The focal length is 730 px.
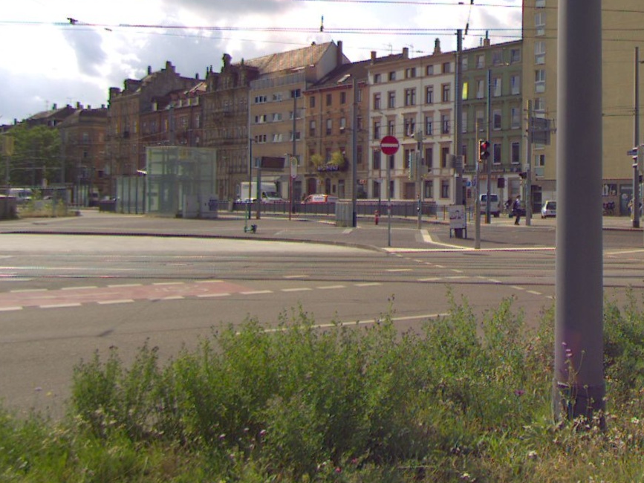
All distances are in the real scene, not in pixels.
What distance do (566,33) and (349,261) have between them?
194 ft

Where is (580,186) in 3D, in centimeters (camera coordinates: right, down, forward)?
(2429, -485, 6599)

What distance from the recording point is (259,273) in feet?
45.5

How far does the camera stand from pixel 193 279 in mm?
12993

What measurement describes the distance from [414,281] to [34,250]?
10.8m

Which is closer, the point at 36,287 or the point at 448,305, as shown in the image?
the point at 448,305

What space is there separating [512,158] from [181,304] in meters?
66.0

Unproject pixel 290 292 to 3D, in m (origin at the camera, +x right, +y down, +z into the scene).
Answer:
(-0.44, 0.72, 11.35)

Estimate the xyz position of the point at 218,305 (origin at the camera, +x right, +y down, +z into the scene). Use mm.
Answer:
(-1323, 797, 10127)

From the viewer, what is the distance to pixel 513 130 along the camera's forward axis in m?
72.0

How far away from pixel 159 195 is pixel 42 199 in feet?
44.6

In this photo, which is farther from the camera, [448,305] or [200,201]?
[200,201]

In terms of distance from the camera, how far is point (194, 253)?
18.4 m

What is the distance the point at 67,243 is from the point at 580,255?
13618 millimetres

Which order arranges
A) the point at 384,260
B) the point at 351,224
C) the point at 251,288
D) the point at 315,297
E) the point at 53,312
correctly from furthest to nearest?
the point at 351,224
the point at 384,260
the point at 251,288
the point at 315,297
the point at 53,312

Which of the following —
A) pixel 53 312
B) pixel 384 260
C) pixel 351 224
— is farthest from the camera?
pixel 351 224

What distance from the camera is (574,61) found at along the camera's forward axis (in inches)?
2583

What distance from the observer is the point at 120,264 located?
15461 mm

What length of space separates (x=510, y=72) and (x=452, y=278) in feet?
210

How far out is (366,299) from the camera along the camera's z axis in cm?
1050

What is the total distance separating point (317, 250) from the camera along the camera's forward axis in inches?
762

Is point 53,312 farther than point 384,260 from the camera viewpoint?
No

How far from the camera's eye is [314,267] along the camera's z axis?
14.8 metres
